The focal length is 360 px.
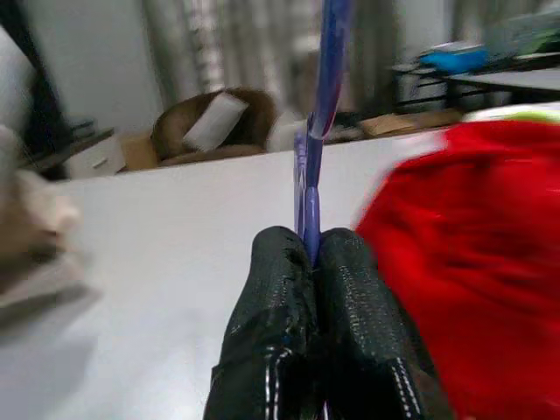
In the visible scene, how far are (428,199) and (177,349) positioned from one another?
0.21 m

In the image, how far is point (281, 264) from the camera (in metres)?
0.07

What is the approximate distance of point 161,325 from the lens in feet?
0.96

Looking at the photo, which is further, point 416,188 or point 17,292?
point 17,292

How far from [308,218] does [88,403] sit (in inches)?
9.01

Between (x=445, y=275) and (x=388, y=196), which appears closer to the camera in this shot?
(x=445, y=275)

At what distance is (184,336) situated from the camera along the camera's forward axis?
0.28m

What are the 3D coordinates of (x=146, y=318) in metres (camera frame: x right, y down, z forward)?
(-0.114, 0.097, 0.303)

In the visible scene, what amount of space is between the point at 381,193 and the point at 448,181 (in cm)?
4.1

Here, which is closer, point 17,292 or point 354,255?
point 354,255

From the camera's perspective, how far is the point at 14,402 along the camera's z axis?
244mm

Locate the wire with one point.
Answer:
(328, 71)

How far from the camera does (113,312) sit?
317 millimetres

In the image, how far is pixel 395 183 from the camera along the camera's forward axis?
232 mm

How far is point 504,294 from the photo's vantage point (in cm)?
14.9

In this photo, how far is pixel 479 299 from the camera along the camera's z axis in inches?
6.21

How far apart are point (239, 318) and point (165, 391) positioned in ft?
0.68

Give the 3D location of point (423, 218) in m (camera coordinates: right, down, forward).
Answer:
(0.088, 0.007, 0.213)
